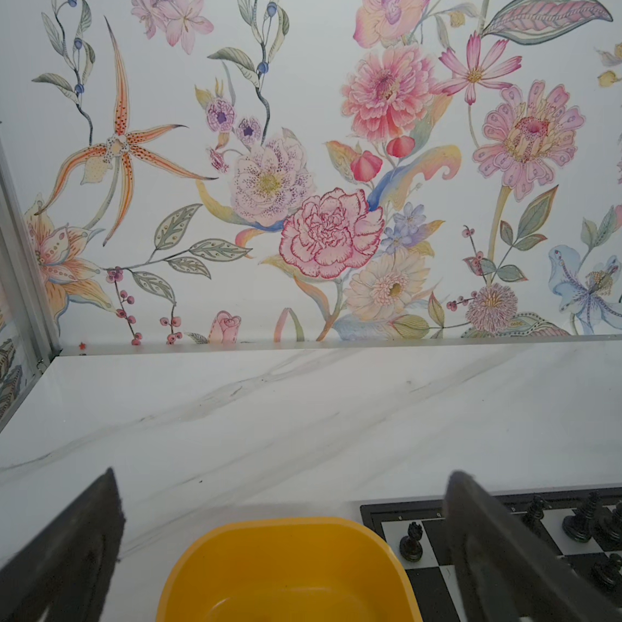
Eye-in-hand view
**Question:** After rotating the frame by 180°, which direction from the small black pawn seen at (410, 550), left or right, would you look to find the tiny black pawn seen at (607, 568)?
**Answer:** left

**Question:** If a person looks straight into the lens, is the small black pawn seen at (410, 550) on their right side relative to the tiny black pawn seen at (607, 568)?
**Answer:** yes

